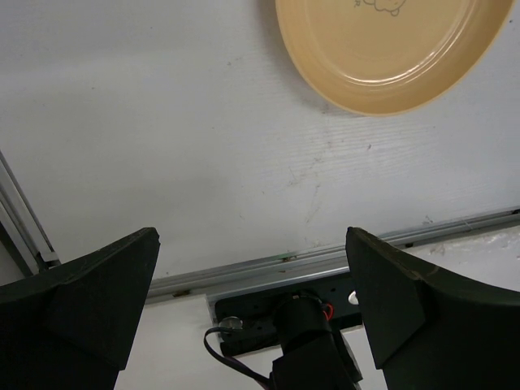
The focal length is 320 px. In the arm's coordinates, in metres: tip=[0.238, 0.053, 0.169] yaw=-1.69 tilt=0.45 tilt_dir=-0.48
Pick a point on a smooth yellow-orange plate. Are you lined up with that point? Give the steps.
Smooth yellow-orange plate: at (378, 57)
Where the gripper would land: (226, 139)
Error right in the picture ≈ 0.135 m
Error up in the picture ≈ 0.069 m
Picture right, in the arm's axes = (cos(yaw), sin(yaw)) = (cos(-1.69), sin(-1.69)) = (-0.119, -0.993)
Picture up, in the arm's axes = (-sin(yaw), cos(yaw)) = (0.993, -0.119)
Move = error right * picture right + error up * picture up = 0.135 * (-0.119, -0.993) + 0.069 * (0.993, -0.119) = (0.052, -0.142) m
New position = tip + move = (0.238, 0.053) + (0.052, -0.142) = (0.290, -0.089) m
Distance to move = sqrt(0.052^2 + (-0.142)^2) = 0.151 m
Lined up (within 0.02 m)? 0.151 >= 0.02, so no
